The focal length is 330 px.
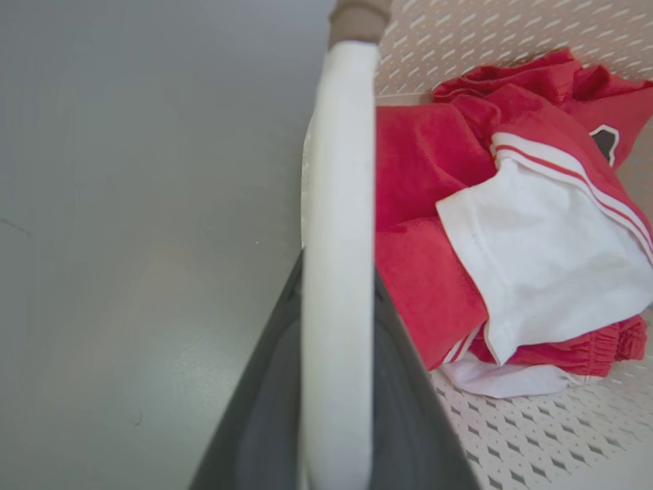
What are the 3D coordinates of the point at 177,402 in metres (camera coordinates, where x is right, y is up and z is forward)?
(-0.093, -0.098, 0.206)

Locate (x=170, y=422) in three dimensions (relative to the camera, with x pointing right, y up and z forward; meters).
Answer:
(-0.098, -0.111, 0.207)

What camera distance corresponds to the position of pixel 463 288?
0.167 meters

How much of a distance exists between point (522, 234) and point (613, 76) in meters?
0.132

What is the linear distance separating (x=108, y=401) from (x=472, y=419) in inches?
8.33

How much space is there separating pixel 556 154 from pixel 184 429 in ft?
0.870

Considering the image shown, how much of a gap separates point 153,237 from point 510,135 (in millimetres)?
198

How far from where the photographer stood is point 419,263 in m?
0.157

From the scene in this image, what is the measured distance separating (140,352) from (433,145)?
0.660 feet

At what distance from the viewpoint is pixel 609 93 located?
198 mm

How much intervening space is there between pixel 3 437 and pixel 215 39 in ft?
0.852

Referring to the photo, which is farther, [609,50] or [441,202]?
[609,50]

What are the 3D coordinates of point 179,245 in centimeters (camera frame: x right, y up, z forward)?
(-8.6, 0.0, 19.3)

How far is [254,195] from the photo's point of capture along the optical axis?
20.0cm

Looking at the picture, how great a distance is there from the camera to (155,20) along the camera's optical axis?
6.75 inches

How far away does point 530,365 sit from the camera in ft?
0.676

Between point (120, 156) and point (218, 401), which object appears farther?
point (218, 401)

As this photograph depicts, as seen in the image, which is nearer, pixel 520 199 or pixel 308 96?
pixel 520 199

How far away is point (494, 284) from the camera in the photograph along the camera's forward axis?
169mm

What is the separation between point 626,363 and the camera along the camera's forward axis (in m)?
0.211

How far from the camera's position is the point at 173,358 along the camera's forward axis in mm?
201
